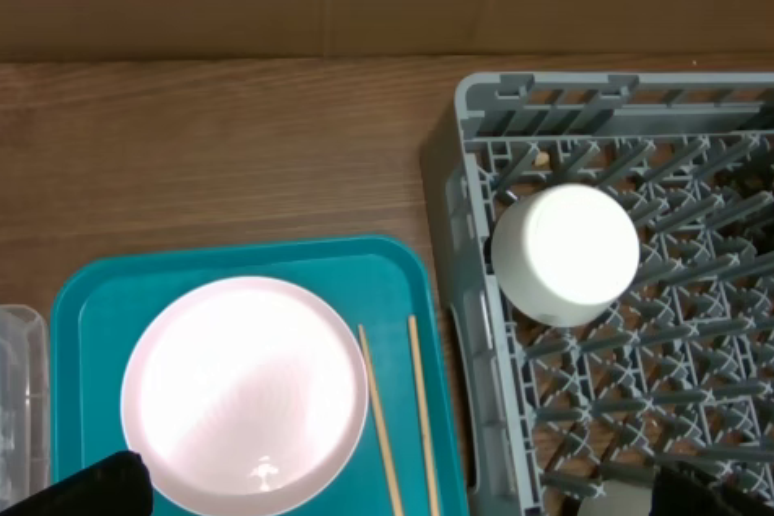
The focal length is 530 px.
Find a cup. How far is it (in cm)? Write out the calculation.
Pixel: (566, 243)
Edge pixels: (510, 301), (617, 203)
Apparent size = sqrt((617 - 510)^2 + (301 - 203)^2) = 145 px
True size: about 11.4 cm
Depth = focal length * true size / apparent size = 530 * 11.4 / 145 = 41.7 cm
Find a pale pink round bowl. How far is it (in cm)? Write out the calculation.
Pixel: (244, 397)
Edge pixels: (191, 292), (298, 506)
Apparent size = sqrt((298 - 191)^2 + (506 - 292)^2) = 239 px
True size: about 18.9 cm
Depth = focal length * true size / apparent size = 530 * 18.9 / 239 = 41.9 cm
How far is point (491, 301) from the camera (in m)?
0.376
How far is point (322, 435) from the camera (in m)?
0.428
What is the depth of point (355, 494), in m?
0.424
